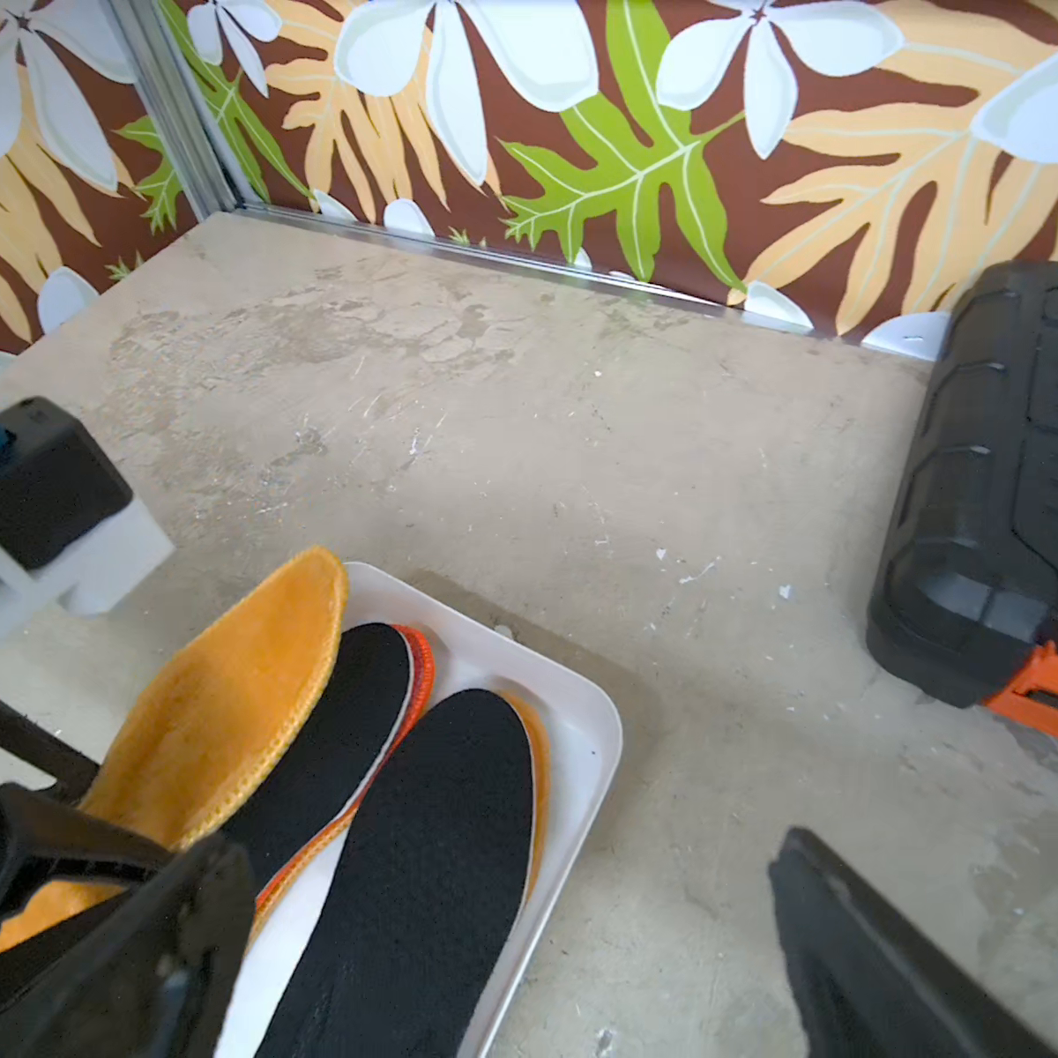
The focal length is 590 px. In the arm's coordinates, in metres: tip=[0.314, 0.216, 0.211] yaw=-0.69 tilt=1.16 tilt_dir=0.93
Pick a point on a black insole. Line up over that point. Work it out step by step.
Black insole: at (429, 875)
Spot straight below the gripper: (554, 985)
Gap right in the picture ≈ -0.050 m
Gap up in the picture ≈ 0.033 m
Picture right, in the arm's axes = (cos(yaw), sin(yaw)) = (cos(-0.69), sin(-0.69)) = (0.771, -0.637)
Picture up, in the arm's axes = (-sin(yaw), cos(yaw)) = (0.637, 0.771)
Move = gap right × picture right + gap up × picture up = -0.050 × (0.771, -0.637) + 0.033 × (0.637, 0.771) = (-0.018, 0.057) m
New position = tip + move = (0.314, 0.216) + (-0.018, 0.057) = (0.296, 0.273) m
Distance to move = √((-0.018)² + 0.057²) = 0.060 m
Lined up before the move (within 0.02 m)? 0.060 ≥ 0.02, so no
